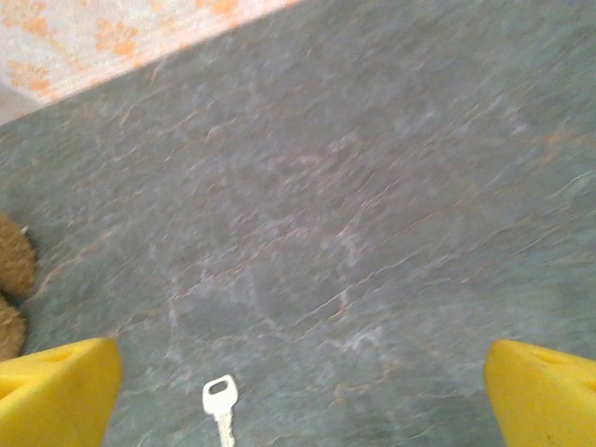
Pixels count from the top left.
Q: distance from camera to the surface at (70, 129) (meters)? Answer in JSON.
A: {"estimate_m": 0.456}
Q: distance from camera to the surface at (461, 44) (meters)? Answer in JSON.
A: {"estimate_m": 0.303}
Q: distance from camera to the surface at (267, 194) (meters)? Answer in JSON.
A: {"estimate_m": 0.303}
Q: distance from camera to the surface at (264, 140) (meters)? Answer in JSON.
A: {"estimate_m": 0.331}
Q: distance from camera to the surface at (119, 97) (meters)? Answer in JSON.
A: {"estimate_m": 0.450}
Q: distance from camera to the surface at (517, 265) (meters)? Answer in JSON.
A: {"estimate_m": 0.215}
